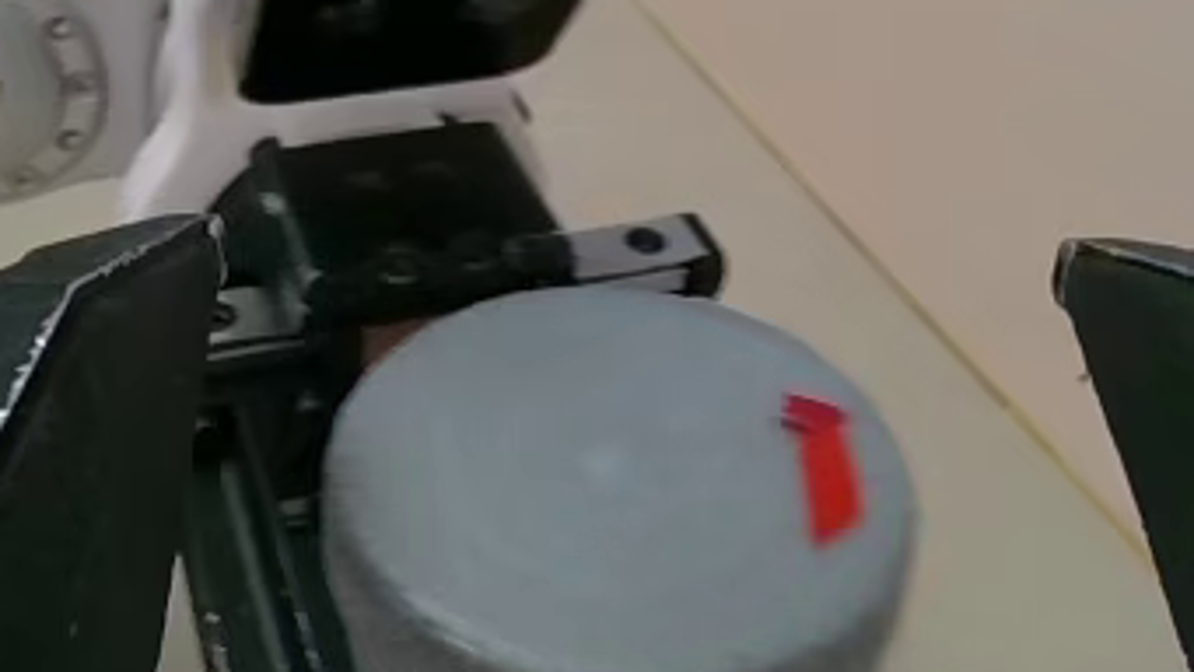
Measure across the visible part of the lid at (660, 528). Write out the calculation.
Actual span ≈ 4.9 cm
Edges: (327, 528), (912, 528)
Span in the image = 912 - 327 = 585 px
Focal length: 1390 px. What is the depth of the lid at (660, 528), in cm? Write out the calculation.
Distance = focal length × actual span / span in the image = 1390 × 4.9 / 585 = 11.6 cm
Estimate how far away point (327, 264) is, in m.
0.17
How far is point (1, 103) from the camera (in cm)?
23.8
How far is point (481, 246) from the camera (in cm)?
18.1
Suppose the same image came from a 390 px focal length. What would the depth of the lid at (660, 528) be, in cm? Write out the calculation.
Distance = focal length × actual span / span in the image = 390 × 4.9 / 585 = 3.3 cm
